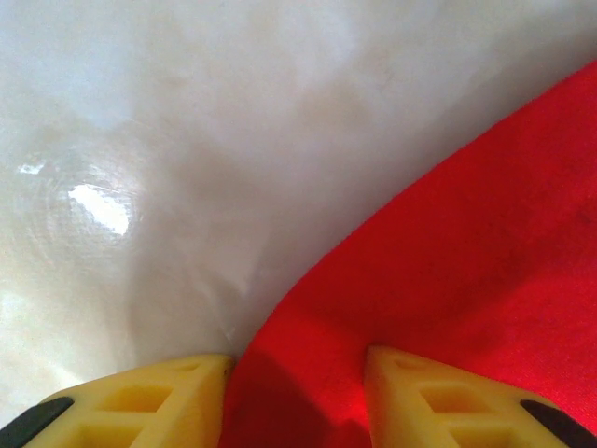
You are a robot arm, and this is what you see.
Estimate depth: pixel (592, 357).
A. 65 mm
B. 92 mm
B
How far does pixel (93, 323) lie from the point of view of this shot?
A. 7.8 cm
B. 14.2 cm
A
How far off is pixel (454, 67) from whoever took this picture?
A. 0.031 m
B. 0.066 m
B
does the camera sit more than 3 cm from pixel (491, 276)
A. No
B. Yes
B
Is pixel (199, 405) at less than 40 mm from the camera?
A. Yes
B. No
B
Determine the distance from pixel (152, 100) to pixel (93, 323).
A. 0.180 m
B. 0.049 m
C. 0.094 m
B
